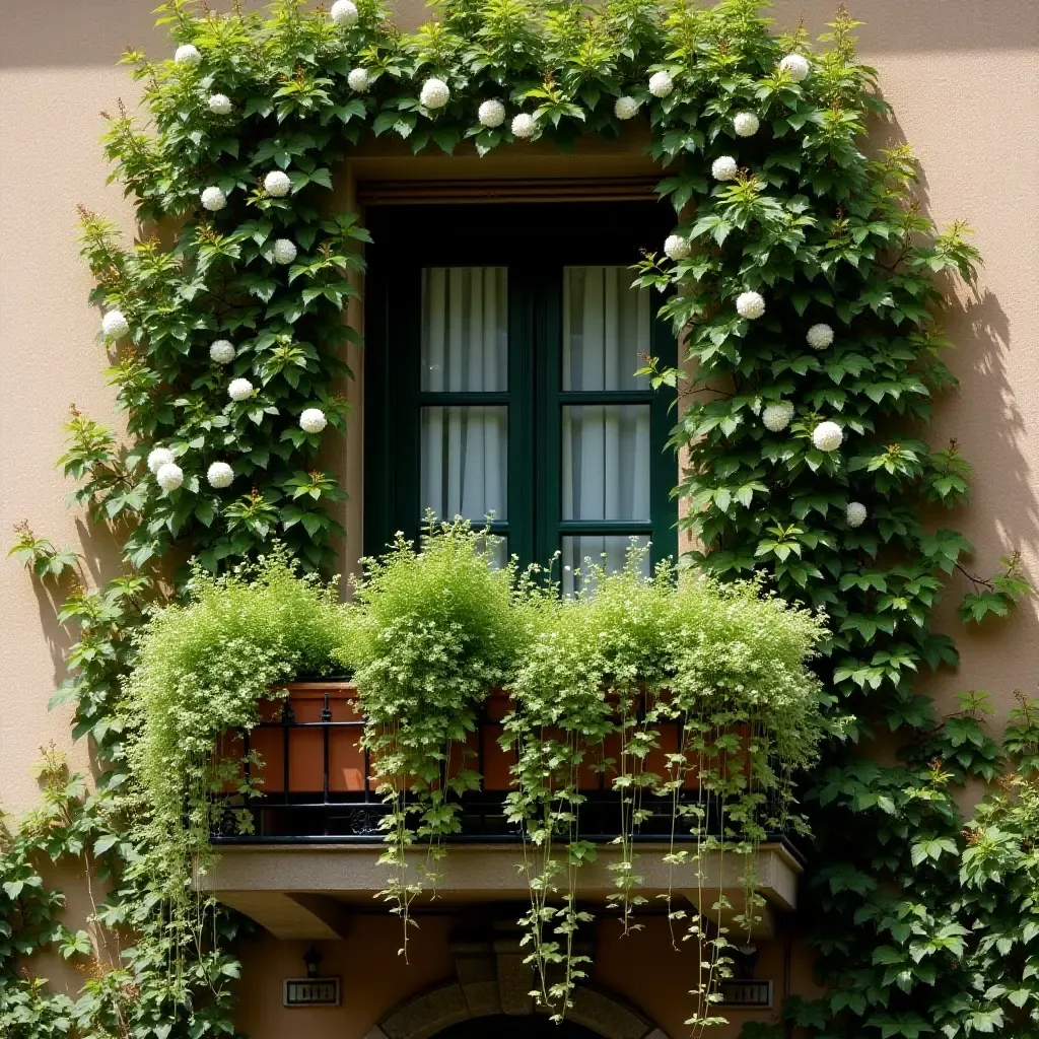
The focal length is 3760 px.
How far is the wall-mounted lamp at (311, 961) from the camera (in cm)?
1482.6
